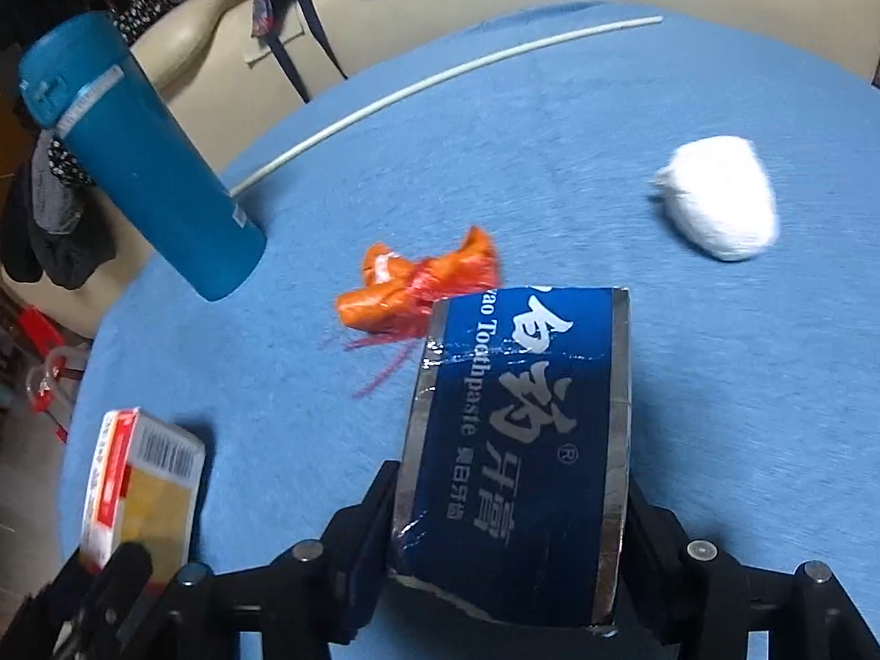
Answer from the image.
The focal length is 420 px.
Before I do anything, I need to know how wide the dark blue toothpaste box at pixel 526,443 is. Reply in plain English.
The breadth of the dark blue toothpaste box at pixel 526,443 is about 52 millimeters.

Tell me the distance from the viewpoint to the crumpled orange wrapper at pixel 423,283. Reply in plain English.
The camera is separated from the crumpled orange wrapper at pixel 423,283 by 167 millimeters.

Which is farther out, the thin white rod at pixel 438,80 or the dark blue toothpaste box at pixel 526,443? Reply in plain English.
In this photo, of the thin white rod at pixel 438,80 and the dark blue toothpaste box at pixel 526,443, the more distant one is the thin white rod.

Next, the distance between the white tissue wad at pixel 723,194 and the thin white rod at pixel 438,80. Reply in plain English.
The actual distance between the white tissue wad at pixel 723,194 and the thin white rod at pixel 438,80 is close to 311 millimeters.

